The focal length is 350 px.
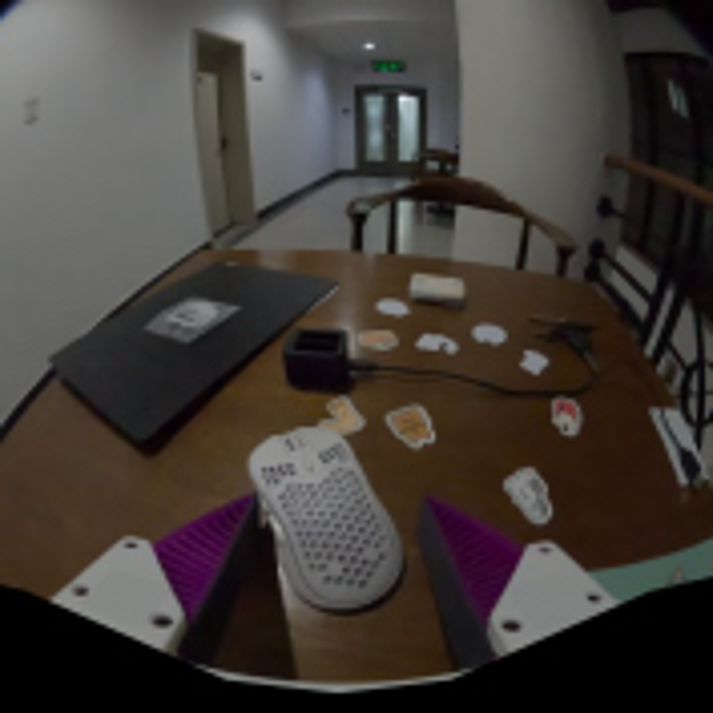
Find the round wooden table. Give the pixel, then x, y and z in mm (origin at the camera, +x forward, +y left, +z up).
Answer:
(70,469), at (206, 235, -90)

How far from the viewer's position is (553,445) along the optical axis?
9.47 inches

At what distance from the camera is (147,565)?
0.261 ft

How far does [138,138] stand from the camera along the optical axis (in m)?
1.638

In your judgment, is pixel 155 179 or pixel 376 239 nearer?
pixel 155 179

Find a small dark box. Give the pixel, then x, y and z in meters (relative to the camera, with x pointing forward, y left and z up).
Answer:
[316, 348], at (0.306, 0.035, 0.007)

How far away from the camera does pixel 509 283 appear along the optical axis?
0.486 metres

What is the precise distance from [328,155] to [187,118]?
13.654 ft

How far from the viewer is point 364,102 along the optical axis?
211.52 inches

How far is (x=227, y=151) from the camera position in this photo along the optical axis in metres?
3.040

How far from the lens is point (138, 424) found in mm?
233

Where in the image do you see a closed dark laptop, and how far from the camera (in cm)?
(191,340), 33.7 cm

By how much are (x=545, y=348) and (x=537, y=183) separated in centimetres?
114.3

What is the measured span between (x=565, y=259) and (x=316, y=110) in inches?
218.29

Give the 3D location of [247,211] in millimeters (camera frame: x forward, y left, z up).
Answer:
(3483, 1160, 1592)

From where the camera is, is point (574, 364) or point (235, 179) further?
point (235, 179)

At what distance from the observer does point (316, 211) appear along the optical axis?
4093 mm

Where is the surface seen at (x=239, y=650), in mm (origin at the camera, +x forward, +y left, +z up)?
(124, 58, -150)

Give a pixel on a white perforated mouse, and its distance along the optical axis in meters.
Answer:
(328,513), 0.161 meters

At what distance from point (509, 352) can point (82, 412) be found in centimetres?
43.4
